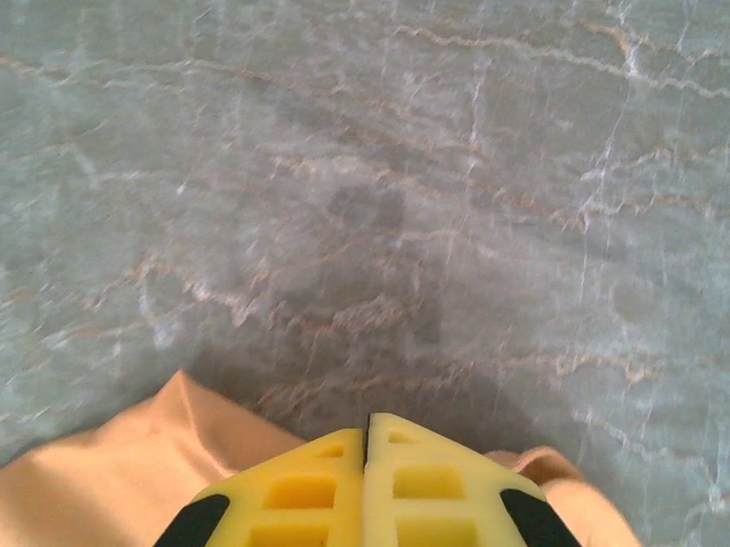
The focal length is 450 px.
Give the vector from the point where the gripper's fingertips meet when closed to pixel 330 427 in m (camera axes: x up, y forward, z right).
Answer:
(-0.013, 0.047, -0.010)

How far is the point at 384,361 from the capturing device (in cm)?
13.8

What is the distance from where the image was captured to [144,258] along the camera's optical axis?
0.440 ft

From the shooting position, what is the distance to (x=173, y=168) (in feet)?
0.430

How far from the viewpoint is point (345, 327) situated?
0.137 m

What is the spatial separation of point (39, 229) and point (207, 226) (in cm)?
5.1

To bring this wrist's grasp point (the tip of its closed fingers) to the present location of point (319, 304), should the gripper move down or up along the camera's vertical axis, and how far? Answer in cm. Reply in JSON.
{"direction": "up", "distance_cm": 2.6}

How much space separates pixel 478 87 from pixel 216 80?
0.075 meters

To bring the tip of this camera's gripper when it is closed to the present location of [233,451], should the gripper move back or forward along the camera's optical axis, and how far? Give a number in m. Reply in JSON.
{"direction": "forward", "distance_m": 0.028}

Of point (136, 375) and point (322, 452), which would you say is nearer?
point (322, 452)

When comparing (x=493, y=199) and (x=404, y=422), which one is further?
(x=493, y=199)

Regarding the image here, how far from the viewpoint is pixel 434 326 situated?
5.38 inches

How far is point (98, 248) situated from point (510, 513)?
0.130m

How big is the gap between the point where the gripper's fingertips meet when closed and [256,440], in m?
0.049

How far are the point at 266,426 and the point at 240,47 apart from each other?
11.2cm

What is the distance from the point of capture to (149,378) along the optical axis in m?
0.139

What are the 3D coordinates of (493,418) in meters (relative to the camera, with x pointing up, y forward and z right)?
(-0.045, 0.140, 0.042)

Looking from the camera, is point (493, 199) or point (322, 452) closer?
point (322, 452)

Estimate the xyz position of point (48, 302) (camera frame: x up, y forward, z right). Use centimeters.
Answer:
(-0.9, 13.6, -9.5)

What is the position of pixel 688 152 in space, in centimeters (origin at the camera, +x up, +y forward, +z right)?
(3.6, 13.1, 9.7)

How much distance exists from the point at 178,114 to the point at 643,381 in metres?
0.163

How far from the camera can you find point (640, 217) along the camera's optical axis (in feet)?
0.436

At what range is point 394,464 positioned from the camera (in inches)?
2.83

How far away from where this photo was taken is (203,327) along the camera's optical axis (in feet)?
0.448

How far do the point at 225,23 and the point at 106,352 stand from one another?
0.104m
